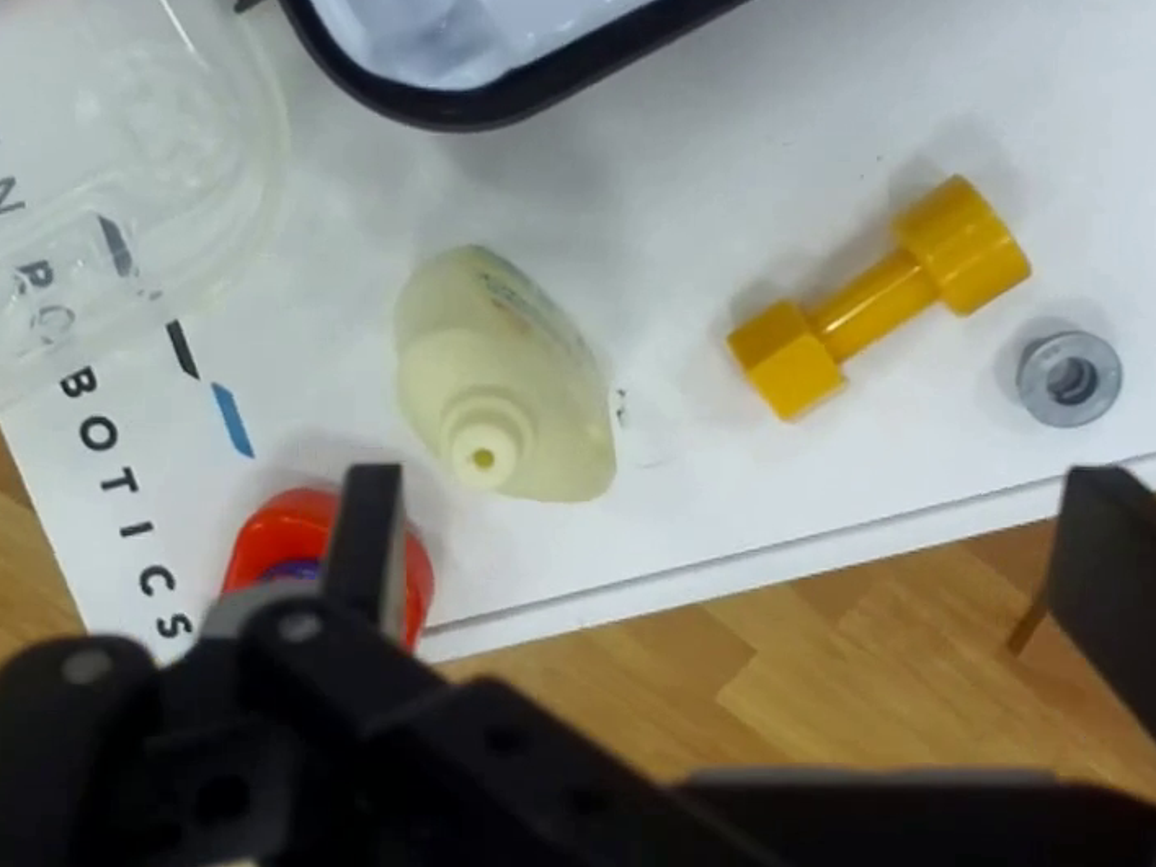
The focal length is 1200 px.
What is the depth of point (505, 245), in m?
0.301
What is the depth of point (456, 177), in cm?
29.6
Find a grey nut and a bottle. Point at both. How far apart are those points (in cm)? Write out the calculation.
Grey nut: pixel (1067, 363), depth ≈ 30.3 cm
Bottle: pixel (500, 384), depth ≈ 22.8 cm
Offset across the image ≈ 14.3 cm
Depth offset = 30.3 − 22.8 = 7.5 cm
Straight-line distance = √(offset across the image² + depth offset²) = √(14.3² + 7.5²) = 16.1 cm
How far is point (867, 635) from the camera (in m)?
0.449
